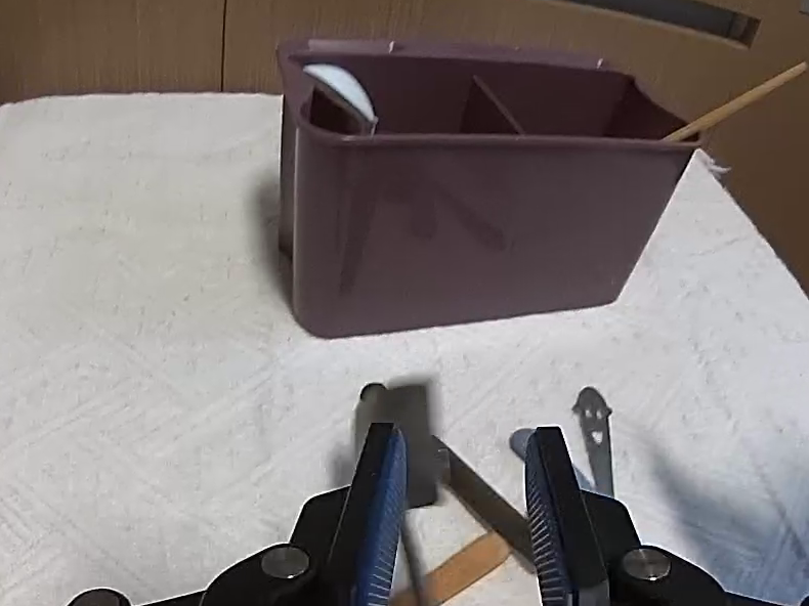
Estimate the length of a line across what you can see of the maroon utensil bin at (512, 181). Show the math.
True size ~ 13.3 cm
Edges: (486, 46), (487, 318)
Size in pixels = sqrt((487 - 486)**2 + (318 - 46)**2) = 272 px
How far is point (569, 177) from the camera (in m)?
0.261
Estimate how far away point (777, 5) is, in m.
0.480
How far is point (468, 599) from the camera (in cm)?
20.2
